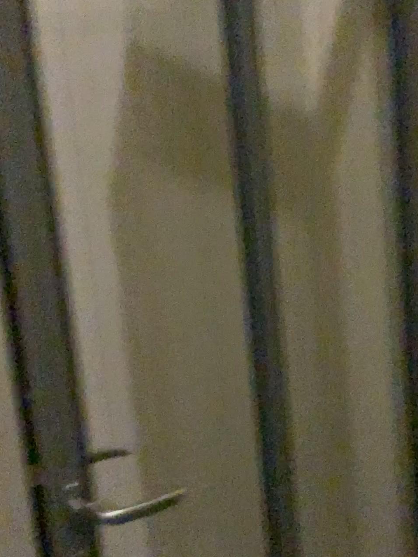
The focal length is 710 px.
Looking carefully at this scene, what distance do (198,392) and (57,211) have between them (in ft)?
1.61

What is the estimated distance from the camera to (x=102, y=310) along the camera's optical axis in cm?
149

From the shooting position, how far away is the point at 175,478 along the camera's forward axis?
143cm

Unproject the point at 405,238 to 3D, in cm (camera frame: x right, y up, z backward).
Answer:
(39, 8, -139)

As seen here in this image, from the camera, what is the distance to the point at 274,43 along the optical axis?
1533 millimetres

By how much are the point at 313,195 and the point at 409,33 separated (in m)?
0.41

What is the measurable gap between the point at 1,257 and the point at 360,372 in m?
0.88

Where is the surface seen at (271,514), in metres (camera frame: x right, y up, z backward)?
(0.11, -0.43, -1.29)

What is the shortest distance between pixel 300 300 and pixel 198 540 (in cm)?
57

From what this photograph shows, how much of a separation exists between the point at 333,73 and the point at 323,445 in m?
0.86

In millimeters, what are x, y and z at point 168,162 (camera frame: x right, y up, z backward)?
(-77, 224, -1373)

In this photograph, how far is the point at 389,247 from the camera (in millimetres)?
1440

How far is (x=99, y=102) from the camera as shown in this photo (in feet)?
4.50

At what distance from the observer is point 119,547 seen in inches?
63.6

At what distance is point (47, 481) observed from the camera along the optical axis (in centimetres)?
106

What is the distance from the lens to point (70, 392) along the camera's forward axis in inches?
41.4

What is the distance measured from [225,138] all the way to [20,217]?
1.94 ft

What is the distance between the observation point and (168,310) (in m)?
1.39
